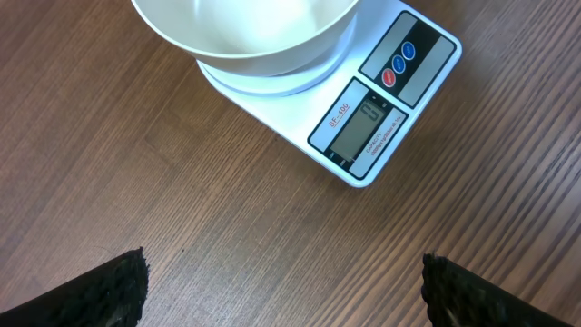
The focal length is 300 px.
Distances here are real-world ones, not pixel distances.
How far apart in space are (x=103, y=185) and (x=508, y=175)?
35.9 centimetres

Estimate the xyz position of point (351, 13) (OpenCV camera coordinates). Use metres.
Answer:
(0.036, -0.089, 0.173)

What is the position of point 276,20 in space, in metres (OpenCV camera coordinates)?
(-0.012, -0.118, 0.242)

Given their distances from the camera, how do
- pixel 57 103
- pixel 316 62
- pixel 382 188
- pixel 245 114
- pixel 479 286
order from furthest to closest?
pixel 57 103 > pixel 245 114 > pixel 382 188 > pixel 316 62 > pixel 479 286

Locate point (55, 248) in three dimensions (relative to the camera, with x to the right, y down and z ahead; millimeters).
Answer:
(-221, 79, 273)

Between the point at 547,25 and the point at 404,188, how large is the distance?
19.0 centimetres

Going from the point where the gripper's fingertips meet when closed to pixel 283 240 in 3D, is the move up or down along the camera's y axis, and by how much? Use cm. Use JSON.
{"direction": "down", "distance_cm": 3.1}

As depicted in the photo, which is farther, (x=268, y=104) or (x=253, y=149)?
(x=253, y=149)

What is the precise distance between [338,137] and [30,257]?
0.306 metres

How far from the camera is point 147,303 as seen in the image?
255 mm

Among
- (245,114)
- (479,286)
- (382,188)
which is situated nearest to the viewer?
(479,286)

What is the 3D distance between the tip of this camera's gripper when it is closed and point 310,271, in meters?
0.160

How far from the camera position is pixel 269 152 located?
0.264 m

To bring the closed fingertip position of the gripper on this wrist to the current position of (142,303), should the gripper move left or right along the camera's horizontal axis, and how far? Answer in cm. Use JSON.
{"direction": "left", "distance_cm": 4.7}

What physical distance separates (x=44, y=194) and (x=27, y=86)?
0.118 metres

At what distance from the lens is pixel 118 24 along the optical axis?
30.3 centimetres

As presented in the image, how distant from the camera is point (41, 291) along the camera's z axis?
26.8 centimetres

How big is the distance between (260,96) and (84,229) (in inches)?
8.11

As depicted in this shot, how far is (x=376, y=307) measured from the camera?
235 millimetres

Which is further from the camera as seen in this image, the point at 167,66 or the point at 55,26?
the point at 55,26

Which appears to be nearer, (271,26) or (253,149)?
(271,26)

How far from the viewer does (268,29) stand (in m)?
0.242

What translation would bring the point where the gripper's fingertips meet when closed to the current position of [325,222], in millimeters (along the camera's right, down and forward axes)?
(30, 16, 154)

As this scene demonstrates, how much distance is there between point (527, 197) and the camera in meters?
0.234

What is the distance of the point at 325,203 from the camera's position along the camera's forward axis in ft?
0.825

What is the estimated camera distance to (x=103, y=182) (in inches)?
10.95

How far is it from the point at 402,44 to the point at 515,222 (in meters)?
0.169
